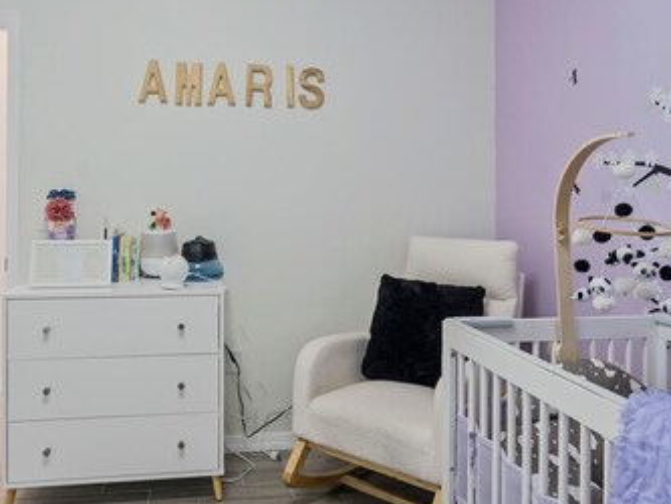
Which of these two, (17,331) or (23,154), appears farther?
(23,154)

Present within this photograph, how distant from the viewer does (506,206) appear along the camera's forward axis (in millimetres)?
2952

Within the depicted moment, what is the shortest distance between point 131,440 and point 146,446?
2.3 inches

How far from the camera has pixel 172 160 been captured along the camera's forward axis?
2.68 m

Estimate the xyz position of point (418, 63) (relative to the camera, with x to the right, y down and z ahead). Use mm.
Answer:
(398, -937, 2935)

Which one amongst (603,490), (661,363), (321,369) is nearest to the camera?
(603,490)

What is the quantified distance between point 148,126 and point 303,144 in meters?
0.74

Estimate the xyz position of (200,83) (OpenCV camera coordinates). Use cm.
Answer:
(-64, -79, 268)

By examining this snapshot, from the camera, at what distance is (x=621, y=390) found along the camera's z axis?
5.51 feet

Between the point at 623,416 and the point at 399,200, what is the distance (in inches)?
75.8

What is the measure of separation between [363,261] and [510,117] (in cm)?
98

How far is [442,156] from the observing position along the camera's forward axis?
300 centimetres

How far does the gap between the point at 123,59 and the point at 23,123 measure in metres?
0.54

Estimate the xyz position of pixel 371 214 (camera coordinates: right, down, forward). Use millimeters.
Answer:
(166, -188, 2921)

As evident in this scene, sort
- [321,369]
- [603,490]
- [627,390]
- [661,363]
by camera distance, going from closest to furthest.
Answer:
1. [603,490]
2. [627,390]
3. [661,363]
4. [321,369]

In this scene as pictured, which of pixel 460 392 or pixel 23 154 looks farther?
pixel 23 154

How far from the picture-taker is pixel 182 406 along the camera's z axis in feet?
7.62

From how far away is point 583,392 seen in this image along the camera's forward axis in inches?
49.6

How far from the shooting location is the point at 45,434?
2195 millimetres

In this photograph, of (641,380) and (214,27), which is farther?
(214,27)

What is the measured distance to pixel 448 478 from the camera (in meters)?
1.90

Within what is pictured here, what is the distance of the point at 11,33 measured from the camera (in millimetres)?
2480

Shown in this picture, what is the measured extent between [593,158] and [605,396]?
54.1 inches
